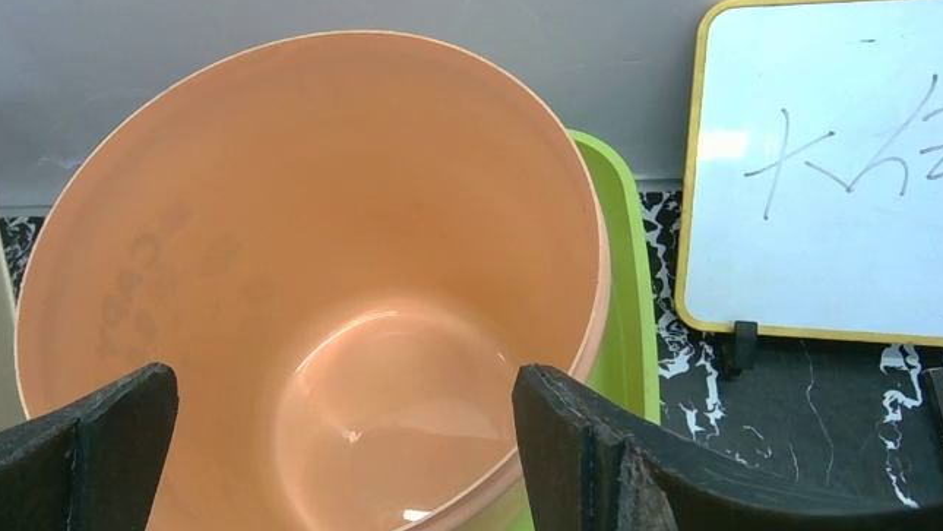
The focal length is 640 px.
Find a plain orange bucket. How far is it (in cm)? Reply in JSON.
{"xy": [323, 239], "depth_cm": 41.7}
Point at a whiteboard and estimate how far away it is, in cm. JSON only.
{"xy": [839, 176], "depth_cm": 39.1}
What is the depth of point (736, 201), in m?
0.407
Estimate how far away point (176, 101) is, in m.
0.300
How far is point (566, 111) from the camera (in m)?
0.485
